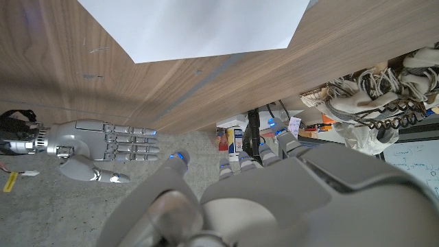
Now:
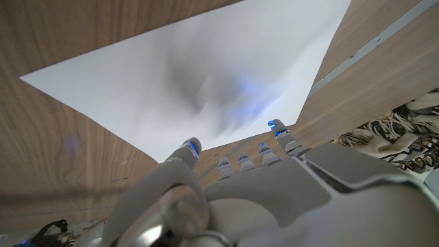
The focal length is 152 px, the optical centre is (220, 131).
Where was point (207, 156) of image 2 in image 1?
[189, 69]
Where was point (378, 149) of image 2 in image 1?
[358, 104]
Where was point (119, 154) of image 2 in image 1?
[86, 35]
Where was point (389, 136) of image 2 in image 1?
[373, 92]
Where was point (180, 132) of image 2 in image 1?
[157, 19]
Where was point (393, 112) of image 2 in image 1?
[388, 66]
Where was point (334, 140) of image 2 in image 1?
[321, 91]
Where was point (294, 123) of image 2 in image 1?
[286, 46]
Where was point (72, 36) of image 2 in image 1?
out of view
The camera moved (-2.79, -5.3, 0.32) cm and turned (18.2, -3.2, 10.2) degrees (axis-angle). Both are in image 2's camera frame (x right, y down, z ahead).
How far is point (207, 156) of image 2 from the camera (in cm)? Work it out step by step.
In image 1: (189, 69)
Lens distortion: small, but non-square pixels can throw off triangulation
Depth ≈ 33.8 cm
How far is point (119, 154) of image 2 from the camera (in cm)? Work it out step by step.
In image 1: (86, 35)
Lens distortion: small, but non-square pixels can throw off triangulation
Depth ≈ 25.7 cm
